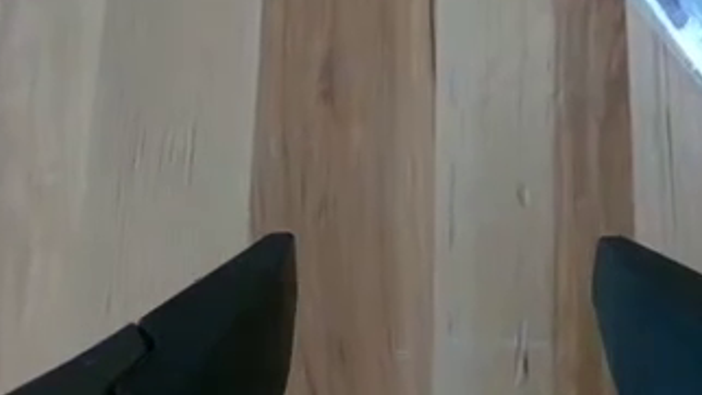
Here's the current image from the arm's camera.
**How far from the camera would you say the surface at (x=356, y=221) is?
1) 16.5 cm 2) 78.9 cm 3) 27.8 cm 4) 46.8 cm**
1

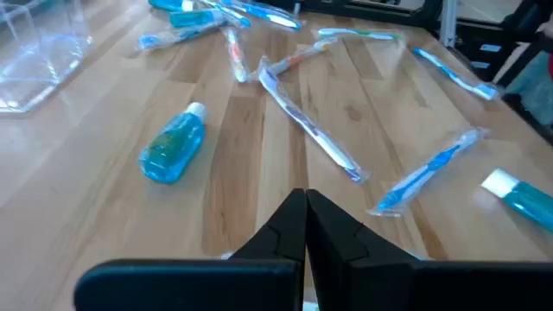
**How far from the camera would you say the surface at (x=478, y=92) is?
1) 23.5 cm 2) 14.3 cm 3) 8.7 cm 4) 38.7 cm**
4

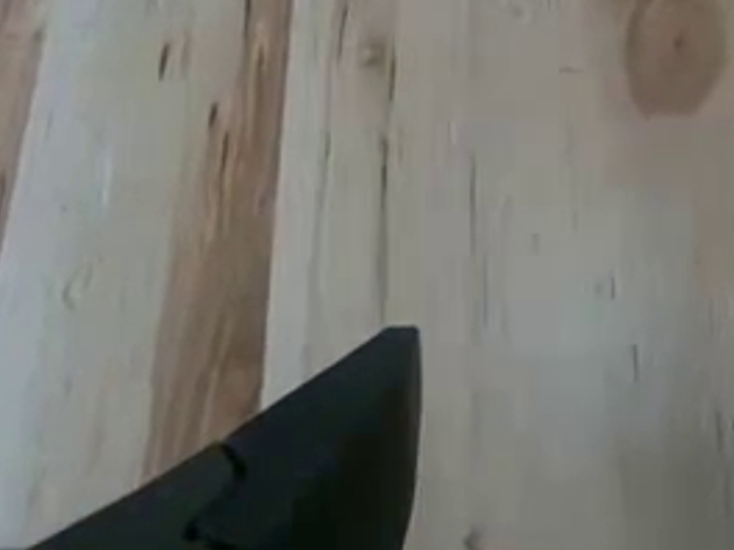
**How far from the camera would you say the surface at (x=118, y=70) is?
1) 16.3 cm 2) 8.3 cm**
1

